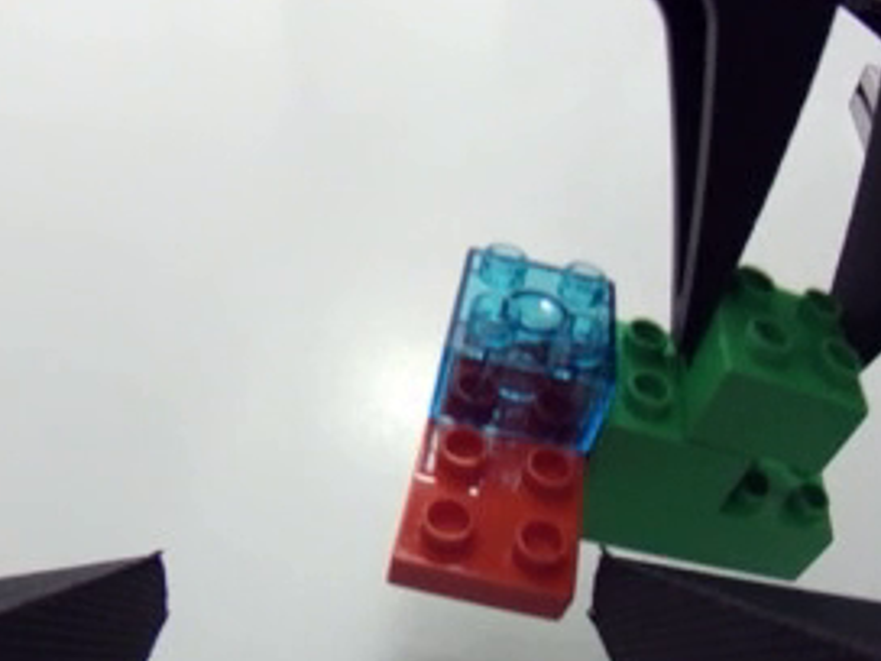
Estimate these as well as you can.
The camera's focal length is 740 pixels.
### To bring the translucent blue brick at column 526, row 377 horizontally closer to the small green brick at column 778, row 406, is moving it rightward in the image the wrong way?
no

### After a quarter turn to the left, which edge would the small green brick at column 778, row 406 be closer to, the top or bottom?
top

